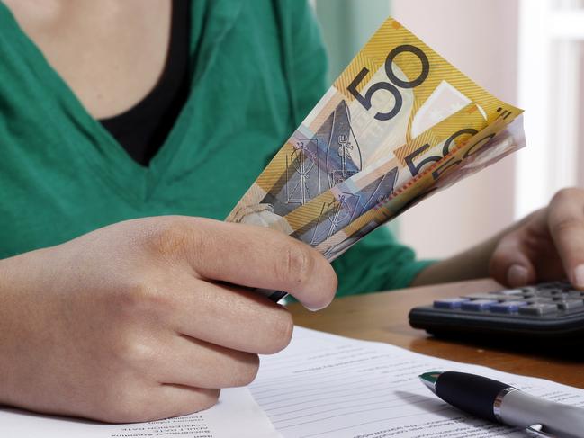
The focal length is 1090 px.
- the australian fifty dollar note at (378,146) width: 0.057 metres.
